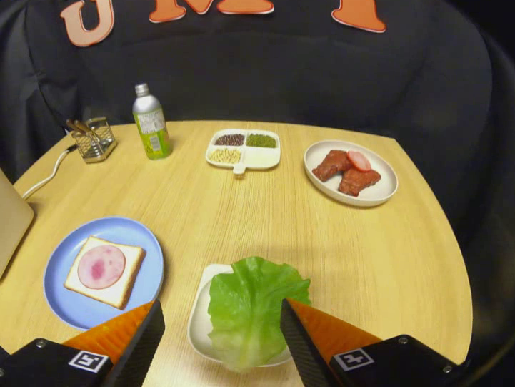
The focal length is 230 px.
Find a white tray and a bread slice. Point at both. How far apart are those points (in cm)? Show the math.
White tray: pixel (260, 157), depth ≈ 47.8 cm
Bread slice: pixel (113, 295), depth ≈ 26.8 cm
Offset in the image plane ≈ 34.0 cm
Depth offset = 47.8 - 26.8 = 21.0 cm
Total distance = sqrt(offset in the image plane^2 + depth offset^2) = sqrt(34.0^2 + 21.0^2) = 40.0 cm
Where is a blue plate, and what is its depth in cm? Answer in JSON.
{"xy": [78, 310], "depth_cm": 25.5}
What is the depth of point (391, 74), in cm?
42.5
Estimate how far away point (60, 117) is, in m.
0.854
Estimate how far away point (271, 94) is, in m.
0.602
